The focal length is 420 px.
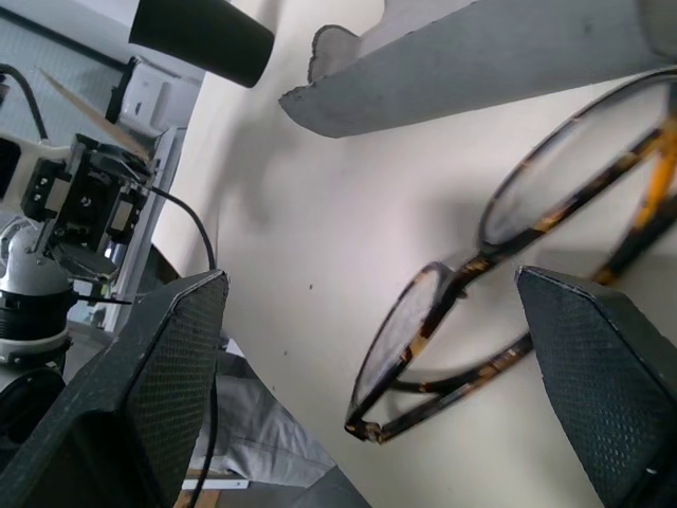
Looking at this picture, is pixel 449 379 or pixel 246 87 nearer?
pixel 449 379

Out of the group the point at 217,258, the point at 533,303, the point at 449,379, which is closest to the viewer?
the point at 533,303

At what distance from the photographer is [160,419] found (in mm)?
65

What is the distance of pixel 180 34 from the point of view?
1.186ft

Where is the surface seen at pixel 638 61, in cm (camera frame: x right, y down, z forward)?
(7.1, -4.5, 9.8)

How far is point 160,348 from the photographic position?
66mm

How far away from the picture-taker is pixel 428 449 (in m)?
0.13

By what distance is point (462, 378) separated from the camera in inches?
4.82

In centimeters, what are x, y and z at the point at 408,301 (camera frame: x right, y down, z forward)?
(2.5, 1.6, 14.7)

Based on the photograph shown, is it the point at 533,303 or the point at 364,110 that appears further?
the point at 364,110

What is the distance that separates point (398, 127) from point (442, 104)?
32 mm

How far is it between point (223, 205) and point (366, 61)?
0.844ft

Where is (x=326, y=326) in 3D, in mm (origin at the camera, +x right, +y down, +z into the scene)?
(-4, 33, 192)

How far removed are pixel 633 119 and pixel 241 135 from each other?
1.085ft

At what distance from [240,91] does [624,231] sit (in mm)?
401

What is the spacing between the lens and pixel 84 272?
222mm

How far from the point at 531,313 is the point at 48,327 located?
39.0cm

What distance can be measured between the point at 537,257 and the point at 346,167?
0.12 metres

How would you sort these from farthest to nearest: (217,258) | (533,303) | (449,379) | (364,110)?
(217,258) > (364,110) > (449,379) > (533,303)

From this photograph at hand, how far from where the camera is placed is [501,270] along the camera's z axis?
12.0 centimetres

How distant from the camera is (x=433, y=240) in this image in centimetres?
14.6

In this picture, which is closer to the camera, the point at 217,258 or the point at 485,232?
the point at 485,232

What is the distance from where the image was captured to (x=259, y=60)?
1.277ft
